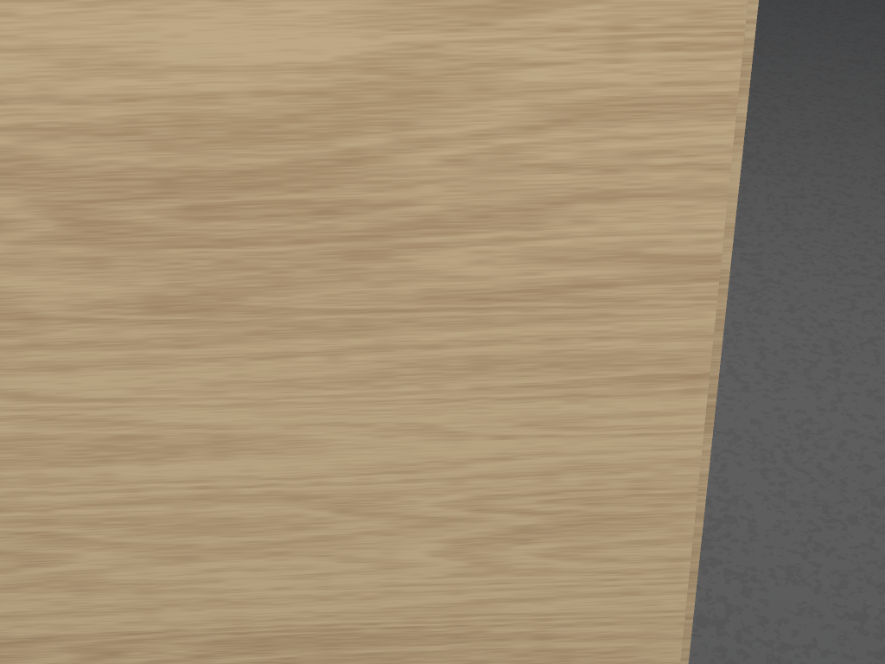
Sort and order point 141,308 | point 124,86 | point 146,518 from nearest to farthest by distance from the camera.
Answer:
point 124,86
point 141,308
point 146,518

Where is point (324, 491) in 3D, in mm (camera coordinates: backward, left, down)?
(-748, 61, 82)

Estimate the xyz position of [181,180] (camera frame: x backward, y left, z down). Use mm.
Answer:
(-654, 117, -68)

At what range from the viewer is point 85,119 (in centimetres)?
63.7

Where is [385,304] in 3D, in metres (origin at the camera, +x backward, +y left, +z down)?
(-0.692, 0.027, -0.013)

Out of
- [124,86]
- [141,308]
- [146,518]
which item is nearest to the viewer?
[124,86]

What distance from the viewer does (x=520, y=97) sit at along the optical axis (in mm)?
641

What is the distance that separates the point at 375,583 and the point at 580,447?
136 mm

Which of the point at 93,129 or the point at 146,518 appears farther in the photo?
the point at 146,518

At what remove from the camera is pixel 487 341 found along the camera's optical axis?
2.314 feet

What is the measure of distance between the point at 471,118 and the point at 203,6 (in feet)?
0.411

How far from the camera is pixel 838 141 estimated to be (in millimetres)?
1944

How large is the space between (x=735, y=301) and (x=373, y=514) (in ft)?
2.977

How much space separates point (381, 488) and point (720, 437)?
0.682 m

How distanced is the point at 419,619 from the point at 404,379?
15.7 cm

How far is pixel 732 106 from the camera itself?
648mm

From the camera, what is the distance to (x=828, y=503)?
1278mm

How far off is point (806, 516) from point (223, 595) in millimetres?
648

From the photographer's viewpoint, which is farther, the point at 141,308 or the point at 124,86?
the point at 141,308

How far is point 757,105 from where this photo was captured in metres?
2.054

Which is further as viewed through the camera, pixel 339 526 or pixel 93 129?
pixel 339 526

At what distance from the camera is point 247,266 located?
0.678 meters

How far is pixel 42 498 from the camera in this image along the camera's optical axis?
742mm
